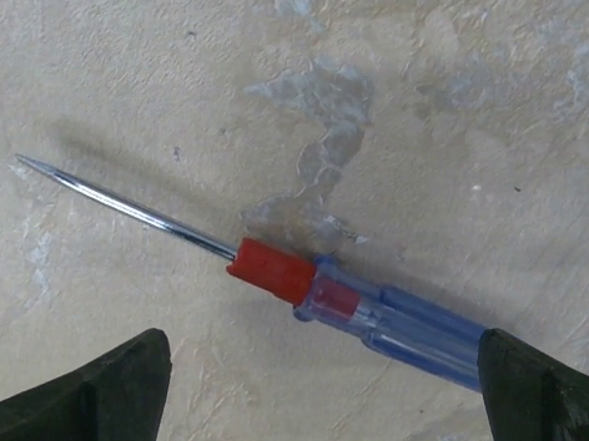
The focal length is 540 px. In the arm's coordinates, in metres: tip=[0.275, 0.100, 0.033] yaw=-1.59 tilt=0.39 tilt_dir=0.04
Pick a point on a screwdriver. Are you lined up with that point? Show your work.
Screwdriver: at (402, 325)
Where the gripper would land: (324, 319)
Offset right in the picture ~ 0.023 m
Offset up in the picture ~ -0.004 m
Picture right, in the arm's axes = (cos(yaw), sin(yaw)) = (cos(-1.59), sin(-1.59)) = (-0.019, -1.000)
Picture up, in the arm's axes = (-sin(yaw), cos(yaw)) = (1.000, -0.019)
Move = offset right * picture right + offset up * picture up = 0.023 * (-0.019, -1.000) + (-0.004) * (1.000, -0.019) = (-0.004, -0.023) m
New position = tip + move = (0.275, 0.100) + (-0.004, -0.023) = (0.271, 0.077) m
Distance to move = sqrt((-0.004)**2 + (-0.023)**2) = 0.023 m
Lined up (within 0.02 m)? 0.023 >= 0.02, so no
